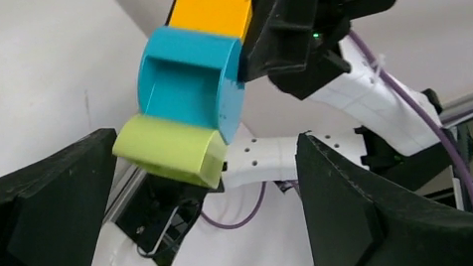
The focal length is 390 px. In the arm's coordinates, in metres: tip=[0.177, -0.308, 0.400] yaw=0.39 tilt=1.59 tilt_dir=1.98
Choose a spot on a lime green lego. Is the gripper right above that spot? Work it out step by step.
Lime green lego: at (178, 152)
Spot straight below the gripper: (203, 140)
Error right in the image ≈ -0.012 m
Error up in the image ≈ -0.011 m
Image right, in the arm's axes = (cos(yaw), sin(yaw)) = (cos(0.39), sin(0.39)) = (0.925, 0.380)
Image up, in the arm's axes = (-sin(yaw), cos(yaw)) = (-0.380, 0.925)
Move = error right × image right + error up × image up = -0.012 × (0.925, 0.380) + (-0.011) × (-0.380, 0.925) = (-0.007, -0.015) m
New position = tip + move = (0.177, -0.308) + (-0.007, -0.015) = (0.170, -0.323) m
Distance to move = √((-0.007)² + (-0.015)²) = 0.017 m
Lined up (within 0.02 m)? 0.017 < 0.02, so yes
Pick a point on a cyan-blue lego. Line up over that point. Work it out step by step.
Cyan-blue lego: at (190, 85)
Spot straight below the gripper: (203, 140)
Error right in the image ≈ -0.015 m
Error up in the image ≈ 0.015 m
Image right, in the arm's axes = (cos(yaw), sin(yaw)) = (cos(0.39), sin(0.39)) = (0.925, 0.380)
Image up, in the arm's axes = (-sin(yaw), cos(yaw)) = (-0.380, 0.925)
Move = error right × image right + error up × image up = -0.015 × (0.925, 0.380) + 0.015 × (-0.380, 0.925) = (-0.020, 0.008) m
New position = tip + move = (0.177, -0.308) + (-0.020, 0.008) = (0.157, -0.300) m
Distance to move = √((-0.020)² + 0.008²) = 0.022 m
Lined up already (within 0.02 m)? 0.022 ≥ 0.02, so no
